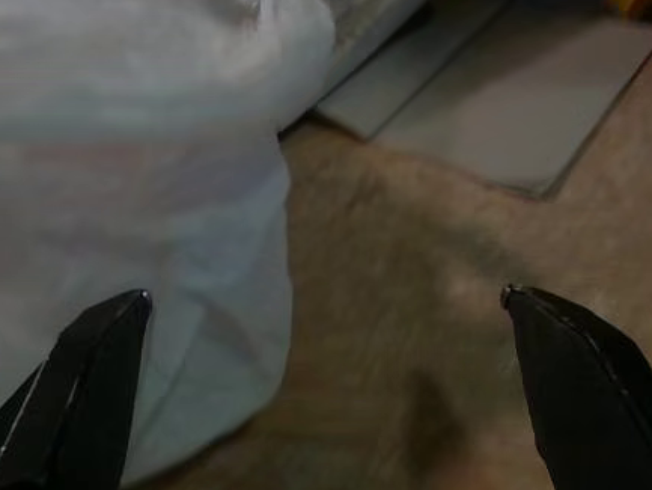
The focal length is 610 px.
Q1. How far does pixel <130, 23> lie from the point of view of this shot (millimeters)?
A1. It's about 129 millimeters away.

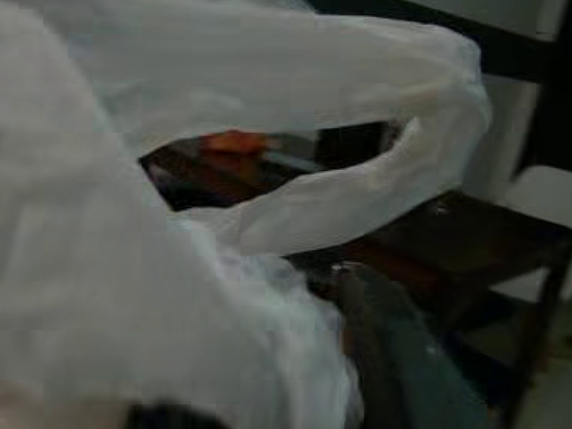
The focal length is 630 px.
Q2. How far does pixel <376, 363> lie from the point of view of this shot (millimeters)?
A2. It's about 73 millimeters away.

